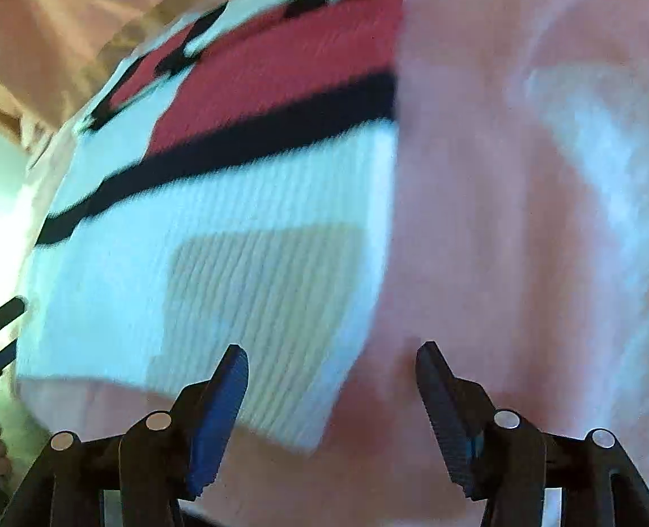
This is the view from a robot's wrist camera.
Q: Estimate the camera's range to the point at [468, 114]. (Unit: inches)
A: It's roughly 6.4 inches from the lens.
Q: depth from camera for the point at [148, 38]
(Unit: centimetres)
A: 45.8 centimetres.
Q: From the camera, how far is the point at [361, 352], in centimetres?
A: Its depth is about 13.5 centimetres.
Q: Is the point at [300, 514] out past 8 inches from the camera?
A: no
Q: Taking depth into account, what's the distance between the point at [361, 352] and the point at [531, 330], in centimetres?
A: My estimate is 6.8 centimetres.
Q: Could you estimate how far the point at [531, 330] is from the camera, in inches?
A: The depth is 4.4 inches.
